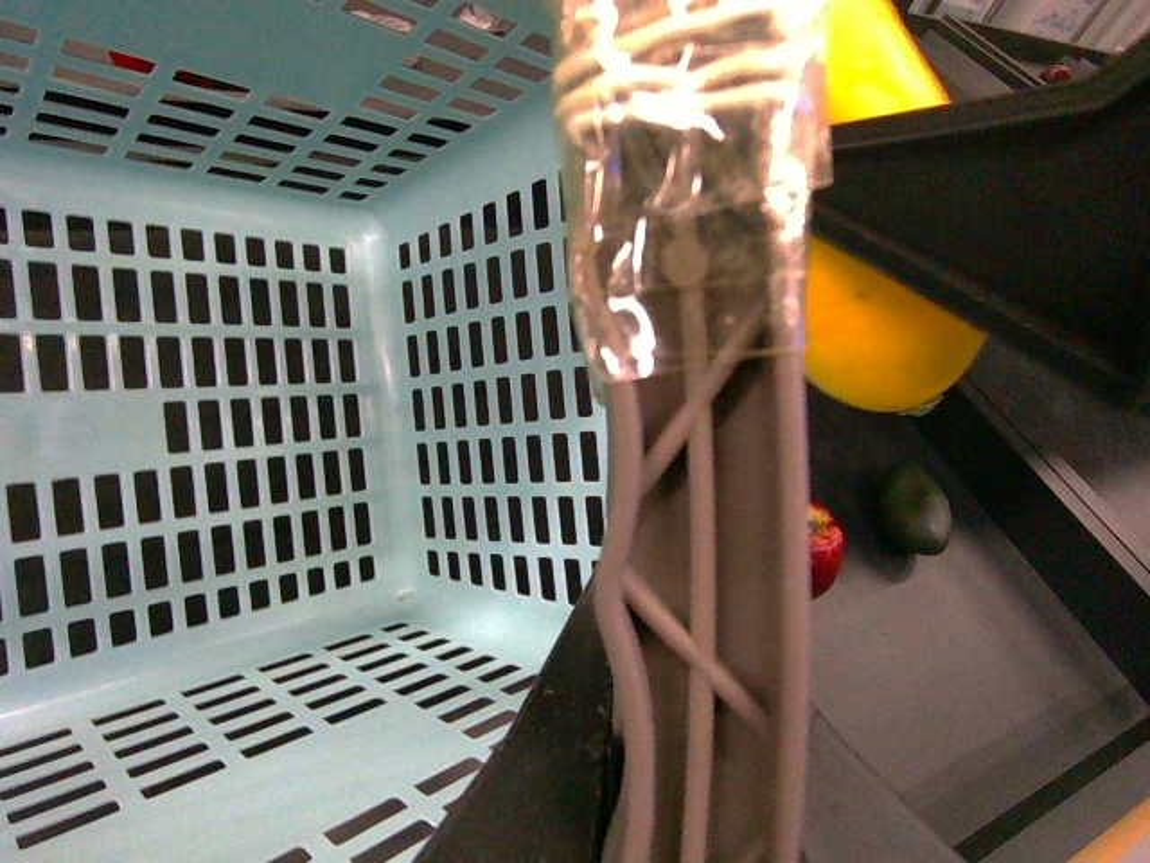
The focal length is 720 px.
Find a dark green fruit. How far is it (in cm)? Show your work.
Position in the image: (917, 520)
Edges: (879, 508), (949, 508)
Apparent span = 949 - 879 = 70 px
Real span ≈ 6.7 cm
Distance from the camera = focal length × real span / apparent span = 720 × 6.7 / 70 = 68.9 cm
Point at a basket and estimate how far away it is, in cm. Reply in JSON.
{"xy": [300, 421], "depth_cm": 31.5}
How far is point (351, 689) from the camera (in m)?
0.264
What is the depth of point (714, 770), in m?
0.064
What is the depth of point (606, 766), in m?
0.064
